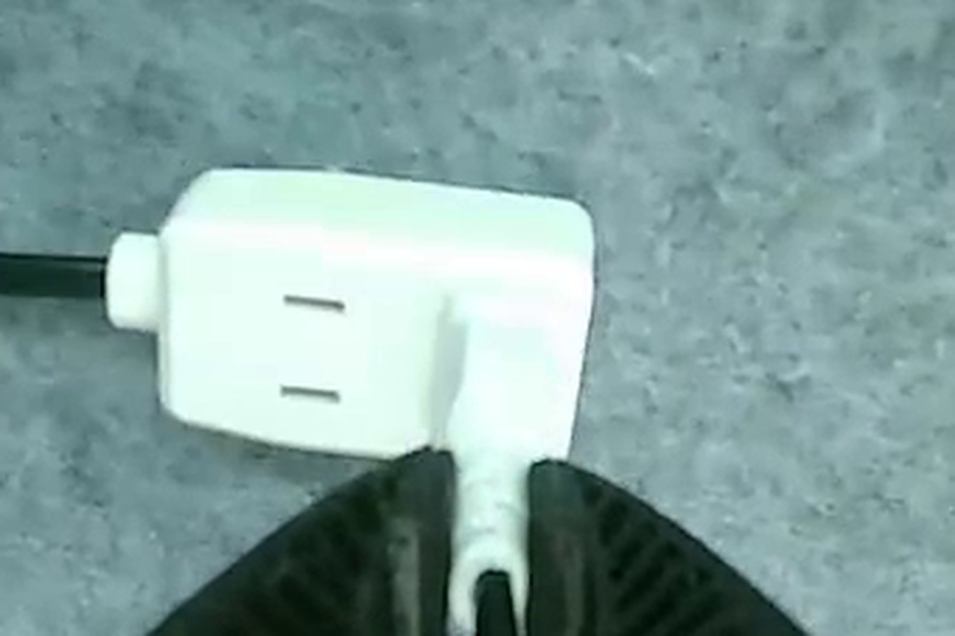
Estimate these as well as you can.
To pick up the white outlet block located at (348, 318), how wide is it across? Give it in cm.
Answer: roughly 3.3 centimetres
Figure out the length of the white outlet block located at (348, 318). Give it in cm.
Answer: roughly 5.6 centimetres
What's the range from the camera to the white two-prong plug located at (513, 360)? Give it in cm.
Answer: roughly 13.1 centimetres
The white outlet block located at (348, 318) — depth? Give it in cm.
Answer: roughly 14.1 centimetres
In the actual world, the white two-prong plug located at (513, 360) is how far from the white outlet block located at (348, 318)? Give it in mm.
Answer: roughly 22 millimetres
